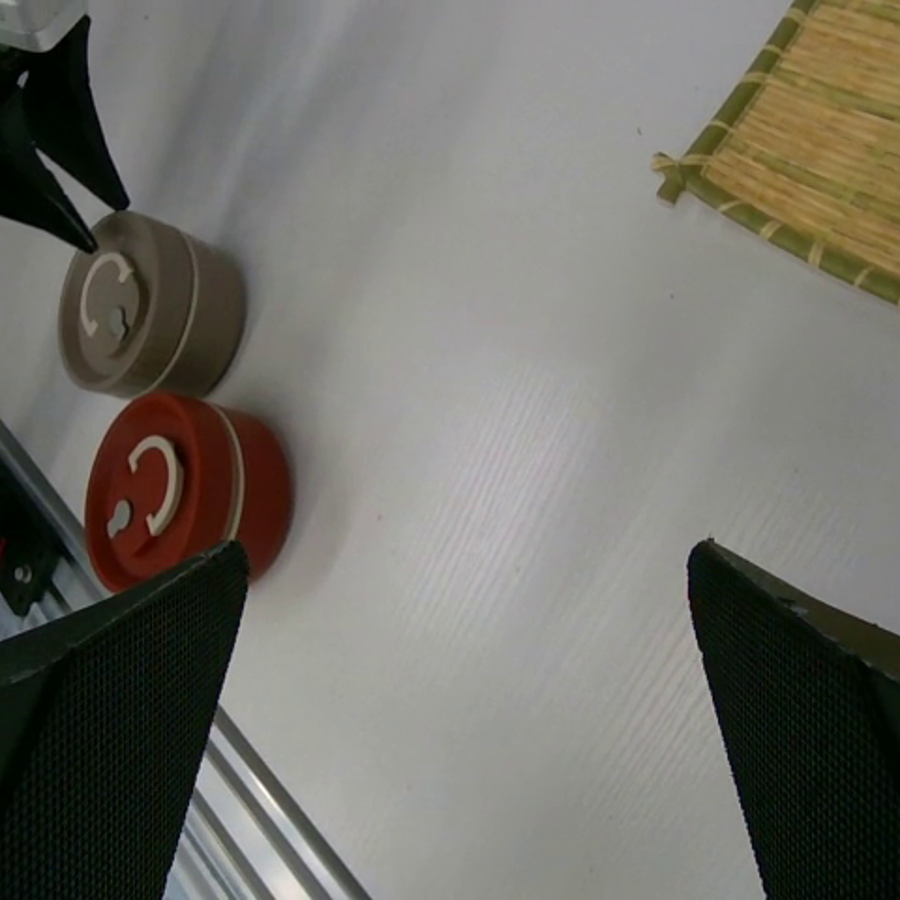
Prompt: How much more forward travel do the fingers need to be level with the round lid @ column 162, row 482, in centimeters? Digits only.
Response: 16.3

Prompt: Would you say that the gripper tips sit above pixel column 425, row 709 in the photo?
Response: yes

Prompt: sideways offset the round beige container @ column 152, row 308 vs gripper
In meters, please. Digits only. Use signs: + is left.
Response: 0.188

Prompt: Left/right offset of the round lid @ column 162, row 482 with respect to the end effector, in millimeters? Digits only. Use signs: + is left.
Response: 167

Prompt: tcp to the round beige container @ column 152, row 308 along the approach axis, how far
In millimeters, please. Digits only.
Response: 264

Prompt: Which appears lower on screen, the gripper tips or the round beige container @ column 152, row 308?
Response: the gripper tips

